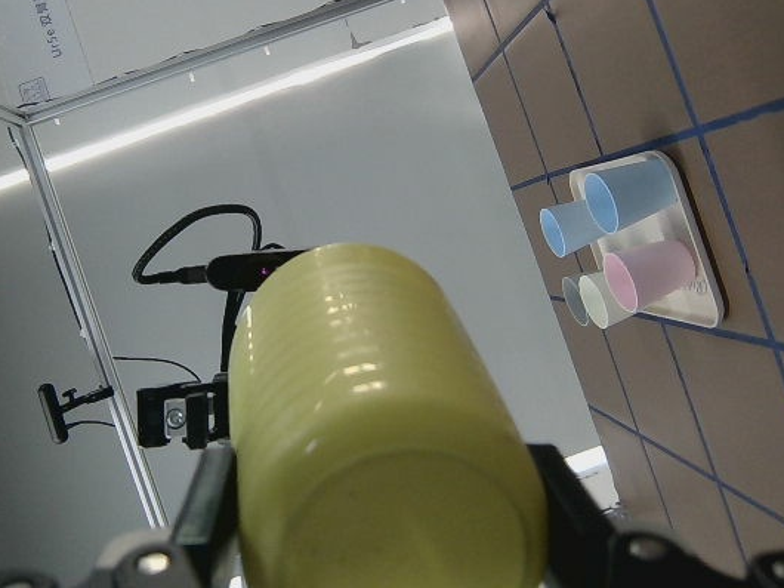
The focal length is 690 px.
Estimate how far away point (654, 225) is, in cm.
87.8
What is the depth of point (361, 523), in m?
0.119
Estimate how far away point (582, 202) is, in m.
0.998
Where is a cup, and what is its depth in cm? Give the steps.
Location: (626, 194)
Opposite edges: (622, 166), (639, 220)
Size in the image = sqrt((639 - 622)^2 + (220 - 166)^2) = 57 px
True size ≈ 6.5 cm
Depth = focal length * true size / size in the image = 690 * 6.5 / 57 = 78.7 cm
